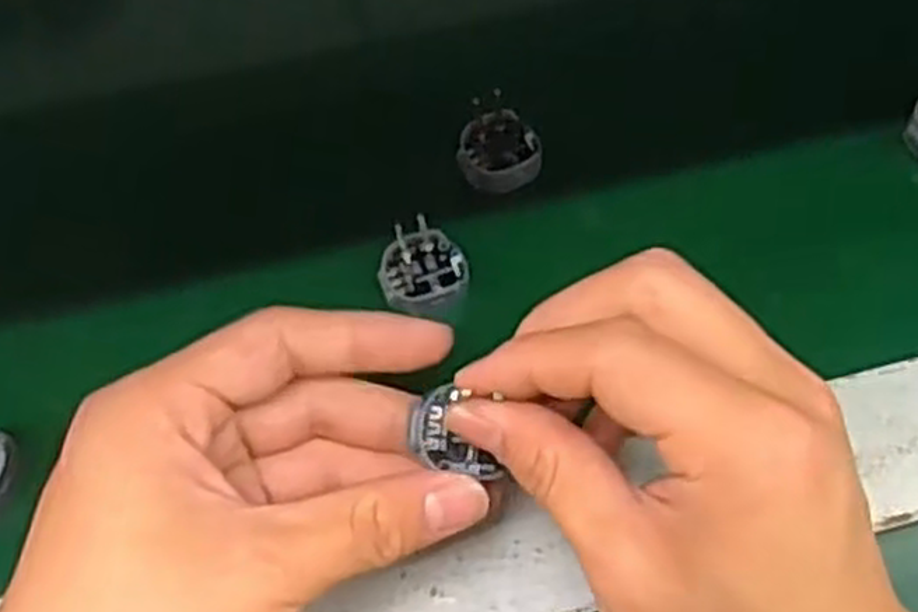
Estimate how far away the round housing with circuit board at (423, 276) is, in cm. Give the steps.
Edges: (423, 214), (423, 318)
Physical span ≈ 3.5 cm
Span in pixels = 318 - 214 = 104 px
Focal length ≈ 1060 px
Depth = focal length * physical span / span in pixels = 1060 * 3.5 / 104 = 35.7 cm
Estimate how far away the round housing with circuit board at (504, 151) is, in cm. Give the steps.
Edges: (456, 151), (542, 151)
Physical span ≈ 3.0 cm
Span in pixels = 542 - 456 = 86 px
Depth = focal length * physical span / span in pixels = 1060 * 3.0 / 86 = 37.0 cm
